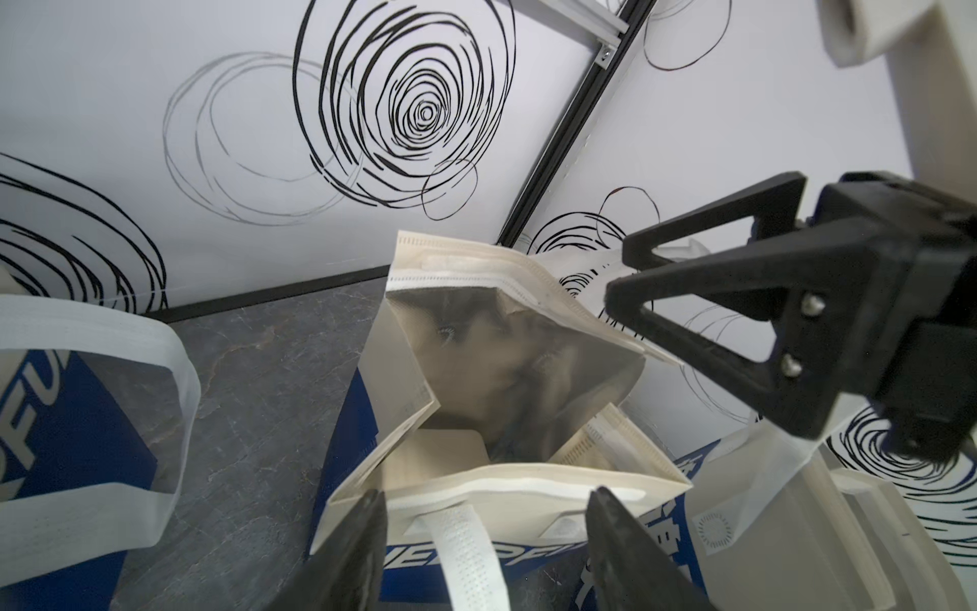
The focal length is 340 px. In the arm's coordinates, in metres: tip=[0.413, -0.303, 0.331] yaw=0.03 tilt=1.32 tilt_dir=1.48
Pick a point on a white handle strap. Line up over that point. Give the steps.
White handle strap: pixel (463, 544)
Spot straight below the gripper: (432, 547)
Gap right in the picture ≈ 0.010 m
Gap up in the picture ≈ 0.002 m
Picture right, in the arm's axes = (cos(yaw), sin(yaw)) = (cos(0.03), sin(0.03)) = (1.000, 0.030)
Picture up, in the arm's axes = (-sin(yaw), cos(yaw)) = (-0.030, 1.000)
Move = gap right × picture right + gap up × picture up = 0.010 × (1.000, 0.030) + 0.002 × (-0.030, 1.000) = (0.010, 0.002) m
New position = tip + move = (0.413, -0.303) + (0.010, 0.002) = (0.423, -0.301) m
Distance to move = √(0.010² + 0.002²) = 0.010 m
Lined up before the move (within 0.02 m)? 0.010 < 0.02, so yes
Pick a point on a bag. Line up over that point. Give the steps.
Bag: pixel (99, 531)
Spot straight below the gripper: (432, 547)
Gap right in the picture ≈ -0.118 m
Gap up in the picture ≈ 0.008 m
Picture right, in the arm's axes = (cos(yaw), sin(yaw)) = (cos(0.03), sin(0.03)) = (1.000, 0.030)
Picture up, in the arm's axes = (-sin(yaw), cos(yaw)) = (-0.030, 1.000)
Move = gap right × picture right + gap up × picture up = -0.118 × (1.000, 0.030) + 0.008 × (-0.030, 1.000) = (-0.118, 0.004) m
New position = tip + move = (0.413, -0.303) + (-0.118, 0.004) = (0.295, -0.299) m
Distance to move = √((-0.118)² + 0.004²) = 0.118 m
Lined up before the move (within 0.02 m)? 0.118 ≥ 0.02, so no
